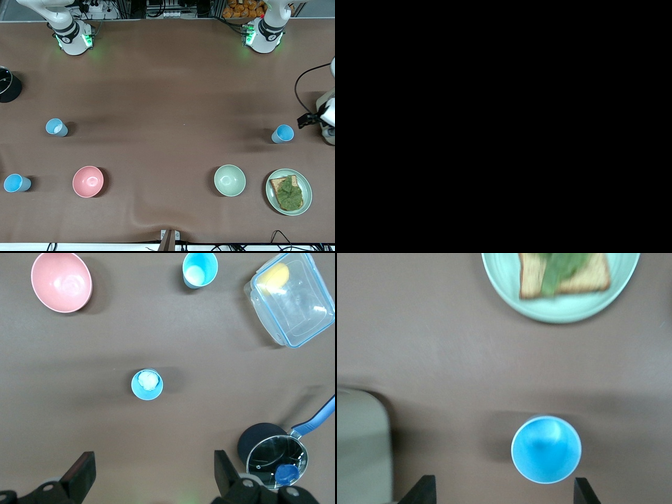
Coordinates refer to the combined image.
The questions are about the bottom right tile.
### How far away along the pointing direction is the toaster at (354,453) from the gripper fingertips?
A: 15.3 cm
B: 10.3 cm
B: 10.3 cm

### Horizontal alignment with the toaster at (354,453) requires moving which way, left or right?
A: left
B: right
A: left

